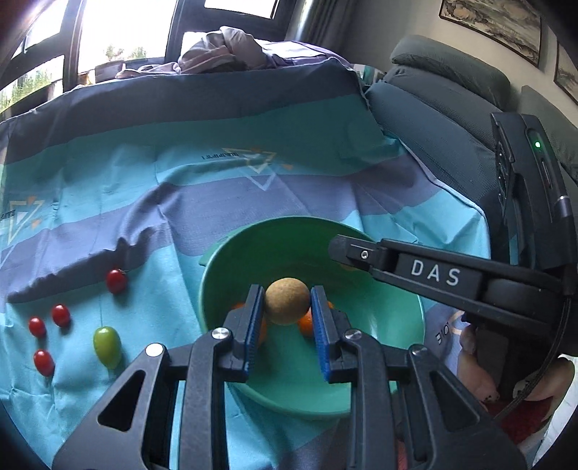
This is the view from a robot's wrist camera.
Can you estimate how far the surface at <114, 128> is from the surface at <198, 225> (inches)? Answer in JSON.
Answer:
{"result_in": 14.4}
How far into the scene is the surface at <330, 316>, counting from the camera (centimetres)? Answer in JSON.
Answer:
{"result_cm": 9.2}
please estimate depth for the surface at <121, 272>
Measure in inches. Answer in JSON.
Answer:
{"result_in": 7.9}
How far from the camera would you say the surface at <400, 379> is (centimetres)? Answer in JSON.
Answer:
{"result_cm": 6.3}
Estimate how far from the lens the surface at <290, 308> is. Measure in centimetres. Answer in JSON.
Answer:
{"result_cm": 11.7}
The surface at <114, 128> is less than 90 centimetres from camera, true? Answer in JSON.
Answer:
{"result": true}
